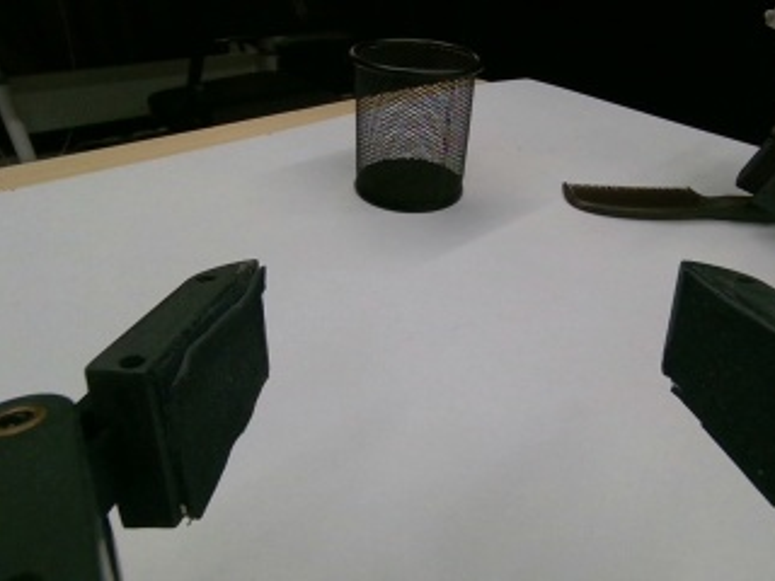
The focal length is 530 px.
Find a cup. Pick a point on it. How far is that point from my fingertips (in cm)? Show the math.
Where the fingertips would meet: at (480, 300), depth ≈ 11.2 cm
Cup: at (417, 73), depth ≈ 31.7 cm
Ahead = object depth − fingertip depth = 31.7 − 11.2 = 20.5 cm
Right of the fingertips ≈ -1.9 cm
Down from the fingertips ≈ -13.3 cm
Straight-line distance = √(ahead² + right² + down²) = √(20.5² + (-1.9)² + (-13.3)²) = 24.5 cm
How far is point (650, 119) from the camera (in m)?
0.609
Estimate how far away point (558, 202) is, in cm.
41.2
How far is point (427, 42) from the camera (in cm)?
38.5
